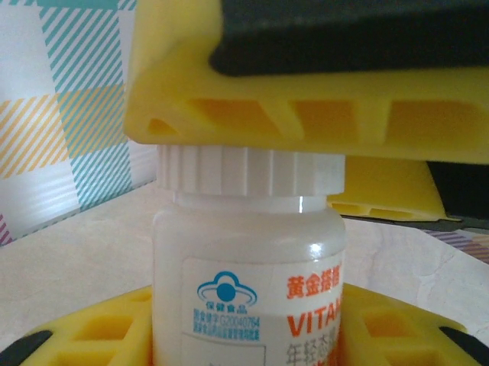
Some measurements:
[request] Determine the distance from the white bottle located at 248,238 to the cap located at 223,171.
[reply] Roughly 1.3 centimeters
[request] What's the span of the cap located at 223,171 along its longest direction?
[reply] Roughly 3.9 centimeters
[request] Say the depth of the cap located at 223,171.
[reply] Roughly 5.4 centimeters
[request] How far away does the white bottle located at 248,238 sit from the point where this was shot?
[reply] Roughly 5.2 centimeters
